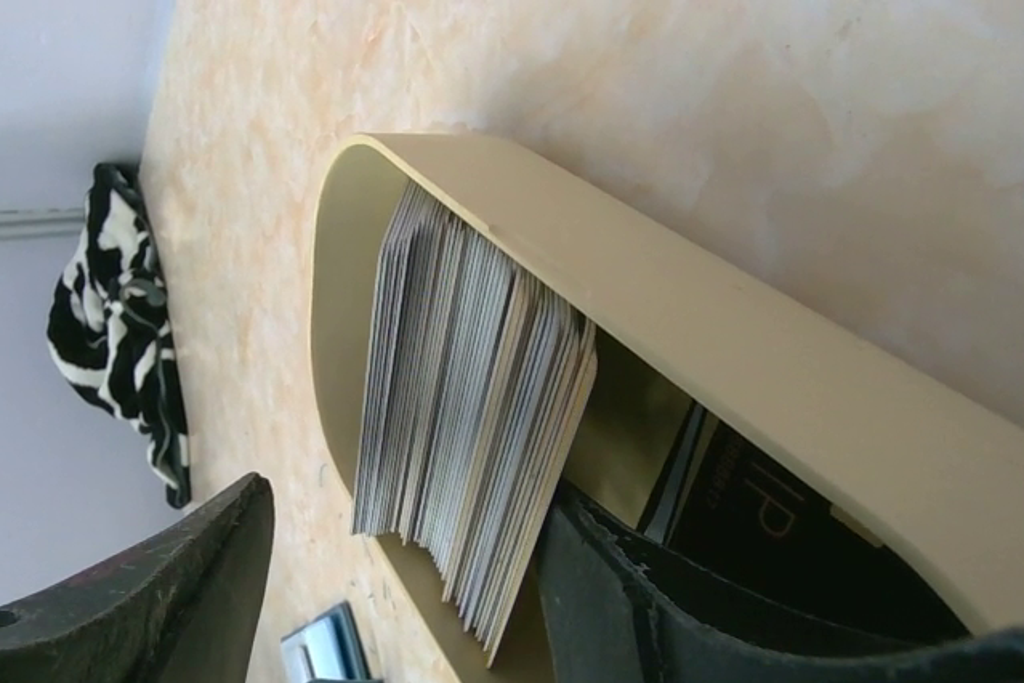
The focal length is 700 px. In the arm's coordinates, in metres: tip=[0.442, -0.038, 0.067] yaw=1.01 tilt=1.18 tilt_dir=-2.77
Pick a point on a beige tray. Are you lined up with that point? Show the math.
Beige tray: at (960, 489)
Going straight down, the gripper lands at: (444, 476)
Error right in the picture ~ 0.090 m
Error up in the picture ~ 0.031 m
Picture right, in the arm's axes = (cos(yaw), sin(yaw)) = (cos(1.01), sin(1.01)) = (0.532, 0.847)
Picture up, in the arm's axes = (-sin(yaw), cos(yaw)) = (-0.847, 0.532)
Move = error right * picture right + error up * picture up = 0.090 * (0.532, 0.847) + 0.031 * (-0.847, 0.532) = (0.022, 0.093) m
New position = tip + move = (0.442, -0.038) + (0.022, 0.093) = (0.464, 0.055) m
Length of the move = sqrt(0.022**2 + 0.093**2) = 0.096 m
Lined up (within 0.02 m)? 0.096 >= 0.02, so no
